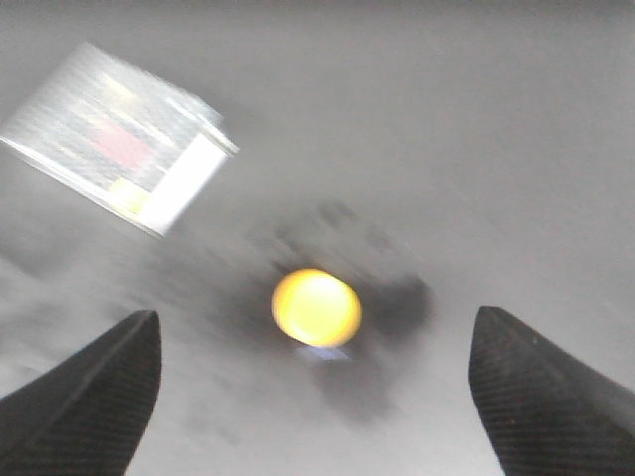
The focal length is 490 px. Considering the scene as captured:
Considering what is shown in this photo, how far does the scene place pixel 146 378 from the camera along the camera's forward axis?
0.358 ft

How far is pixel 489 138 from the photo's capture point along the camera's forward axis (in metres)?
0.383

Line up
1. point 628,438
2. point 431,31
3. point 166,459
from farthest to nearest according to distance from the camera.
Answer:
point 431,31 > point 166,459 > point 628,438

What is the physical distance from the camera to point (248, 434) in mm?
309

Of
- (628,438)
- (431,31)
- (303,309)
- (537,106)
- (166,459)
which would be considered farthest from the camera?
(431,31)

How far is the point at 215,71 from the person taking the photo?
41.0 cm

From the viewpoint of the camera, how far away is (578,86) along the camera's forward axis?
1.306 ft

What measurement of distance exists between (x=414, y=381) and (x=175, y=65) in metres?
0.309

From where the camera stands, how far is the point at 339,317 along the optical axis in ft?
0.855

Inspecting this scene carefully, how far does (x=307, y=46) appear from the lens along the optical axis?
1.379 feet

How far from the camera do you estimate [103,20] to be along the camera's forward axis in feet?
1.408

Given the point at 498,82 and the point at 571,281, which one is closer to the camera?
the point at 571,281

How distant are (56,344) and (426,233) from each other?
26.5 cm

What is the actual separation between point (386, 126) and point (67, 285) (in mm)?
262

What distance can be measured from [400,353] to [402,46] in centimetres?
25.5

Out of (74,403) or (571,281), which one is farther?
(571,281)

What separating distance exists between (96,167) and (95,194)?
2.1 centimetres

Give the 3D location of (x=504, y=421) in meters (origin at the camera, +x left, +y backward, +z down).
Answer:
(-0.039, -0.104, 0.042)

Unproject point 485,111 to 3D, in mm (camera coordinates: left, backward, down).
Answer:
(-134, -392, -88)

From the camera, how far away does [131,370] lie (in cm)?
10.1

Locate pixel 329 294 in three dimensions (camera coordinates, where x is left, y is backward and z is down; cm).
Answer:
(-0.7, -26.3, 3.9)

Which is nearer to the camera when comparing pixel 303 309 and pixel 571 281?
pixel 303 309

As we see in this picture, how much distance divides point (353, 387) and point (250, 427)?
70 mm
